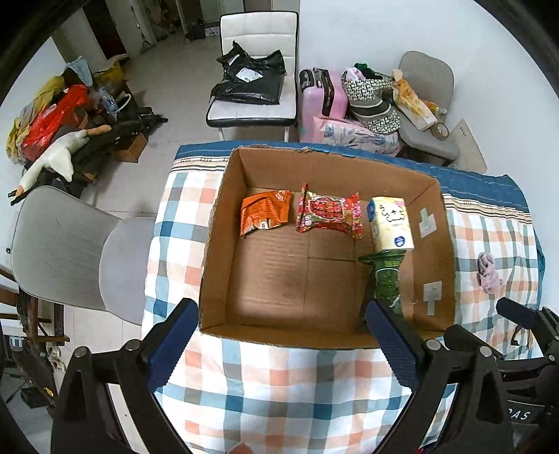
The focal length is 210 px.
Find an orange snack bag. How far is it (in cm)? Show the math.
Pixel: (266, 213)
Opposite edges: (240, 216), (290, 204)
Apparent size = √((290 - 240)² + (216 - 204)²) = 51 px
Real size ≈ 8.0 cm
Depth = focal length · real size / apparent size = 210 · 8.0 / 51 = 32.9 cm
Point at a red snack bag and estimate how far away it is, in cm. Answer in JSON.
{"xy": [328, 213], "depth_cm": 34.4}
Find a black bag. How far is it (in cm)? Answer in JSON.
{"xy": [252, 80], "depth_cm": 85.2}
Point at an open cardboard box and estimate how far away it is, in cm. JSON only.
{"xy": [217, 244], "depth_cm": 26.9}
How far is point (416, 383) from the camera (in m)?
0.053
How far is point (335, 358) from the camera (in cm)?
29.3
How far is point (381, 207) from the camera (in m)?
0.327
